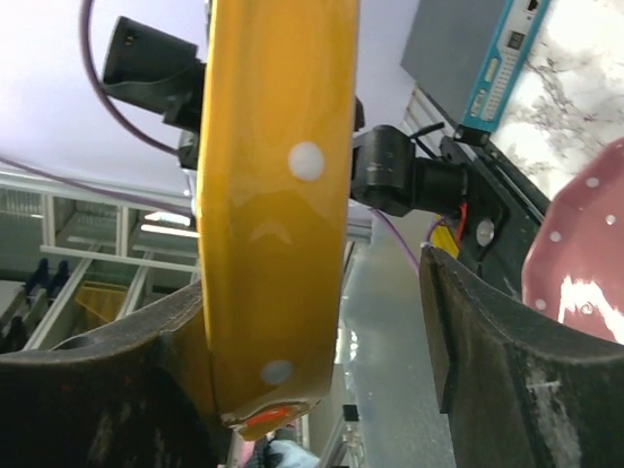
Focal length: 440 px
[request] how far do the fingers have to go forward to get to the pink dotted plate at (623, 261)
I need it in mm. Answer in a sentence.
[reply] The along-axis distance from the fingertips to the pink dotted plate at (623, 261) works out to 57 millimeters.
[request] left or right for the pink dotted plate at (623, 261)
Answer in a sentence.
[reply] The lateral correction needed for the pink dotted plate at (623, 261) is to the right.
